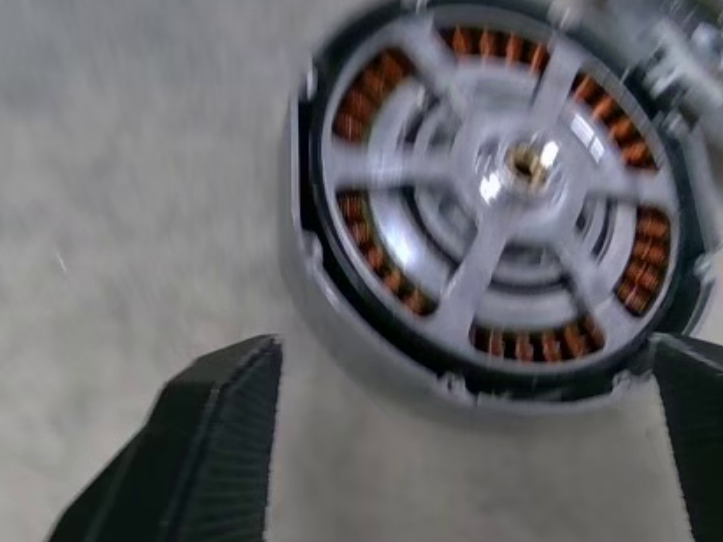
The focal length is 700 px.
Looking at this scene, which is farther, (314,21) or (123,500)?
(314,21)

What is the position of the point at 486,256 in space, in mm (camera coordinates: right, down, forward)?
(24, -3, 131)

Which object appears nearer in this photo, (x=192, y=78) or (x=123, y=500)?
(x=123, y=500)

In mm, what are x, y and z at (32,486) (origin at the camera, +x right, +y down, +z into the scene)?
(-55, 36, 116)

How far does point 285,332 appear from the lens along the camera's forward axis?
13.5 centimetres

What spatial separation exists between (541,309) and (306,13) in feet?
0.275

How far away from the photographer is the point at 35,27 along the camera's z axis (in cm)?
13.9

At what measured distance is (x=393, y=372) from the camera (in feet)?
0.448

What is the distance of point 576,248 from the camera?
138 mm

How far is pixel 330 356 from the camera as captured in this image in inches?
5.32

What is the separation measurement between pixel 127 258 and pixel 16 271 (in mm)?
19

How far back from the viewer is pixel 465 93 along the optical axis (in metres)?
0.142

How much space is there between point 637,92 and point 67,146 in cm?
12.0

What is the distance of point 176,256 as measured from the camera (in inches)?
5.28

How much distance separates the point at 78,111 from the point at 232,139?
30 millimetres

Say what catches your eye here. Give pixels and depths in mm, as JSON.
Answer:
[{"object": "spoked rotor", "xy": [508, 176], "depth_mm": 138}]

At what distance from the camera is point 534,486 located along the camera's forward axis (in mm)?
136
